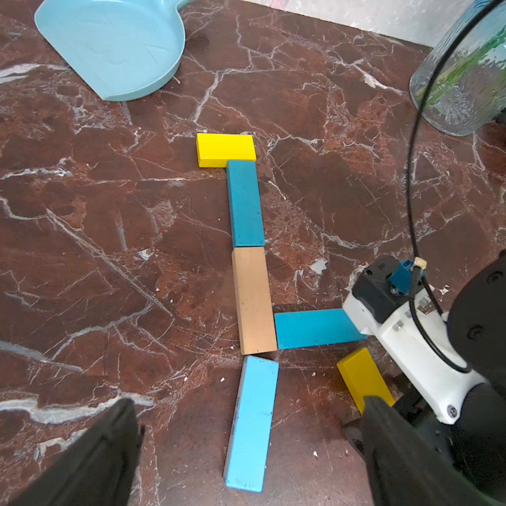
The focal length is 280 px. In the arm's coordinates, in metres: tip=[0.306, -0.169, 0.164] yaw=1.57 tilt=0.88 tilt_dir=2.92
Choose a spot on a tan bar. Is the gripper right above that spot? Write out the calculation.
Tan bar: at (254, 301)
Spot straight below the gripper: (200, 388)
Gap right in the picture ≈ 0.043 m
Gap up in the picture ≈ 0.067 m
Picture right, in the arm's axes = (cos(yaw), sin(yaw)) = (cos(1.57), sin(1.57)) = (0.001, 1.000)
Picture up, in the arm's axes = (-sin(yaw), cos(yaw)) = (-1.000, 0.001)
Move = gap right × picture right + gap up × picture up = 0.043 × (0.001, 1.000) + 0.067 × (-1.000, 0.001) = (-0.067, 0.043) m
New position = tip + move = (0.306, -0.169) + (-0.067, 0.043) = (0.239, -0.126) m
Length of the move = √((-0.067)² + 0.043²) = 0.080 m
Lined up (within 0.02 m)? 0.080 ≥ 0.02, so no
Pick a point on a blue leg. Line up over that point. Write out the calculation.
Blue leg: at (251, 422)
Spot straight below the gripper: (200, 388)
Gap right in the picture ≈ 0.040 m
Gap up in the picture ≈ -0.023 m
Picture right, in the arm's axes = (cos(yaw), sin(yaw)) = (cos(1.57), sin(1.57)) = (0.001, 1.000)
Picture up, in the arm's axes = (-sin(yaw), cos(yaw)) = (-1.000, 0.001)
Move = gap right × picture right + gap up × picture up = 0.040 × (0.001, 1.000) + (-0.023) × (-1.000, 0.001) = (0.023, 0.040) m
New position = tip + move = (0.306, -0.169) + (0.023, 0.040) = (0.329, -0.129) m
Length of the move = √(0.023² + 0.040²) = 0.046 m
Lined up before moving (within 0.02 m)? 0.046 ≥ 0.02, so no
